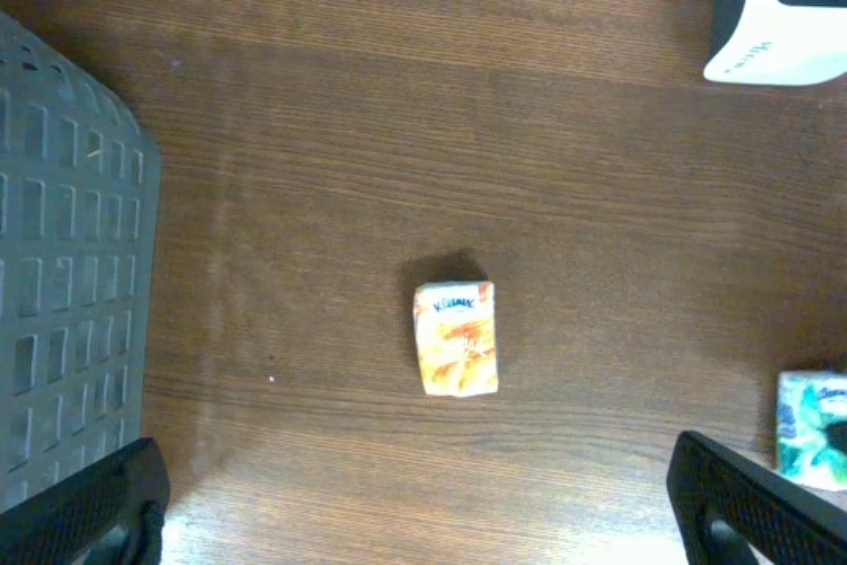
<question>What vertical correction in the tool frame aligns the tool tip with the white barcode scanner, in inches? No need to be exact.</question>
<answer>up 3 in</answer>
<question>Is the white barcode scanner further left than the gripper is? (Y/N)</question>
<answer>N</answer>
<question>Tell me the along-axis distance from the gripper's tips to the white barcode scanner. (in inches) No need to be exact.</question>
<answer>10 in</answer>
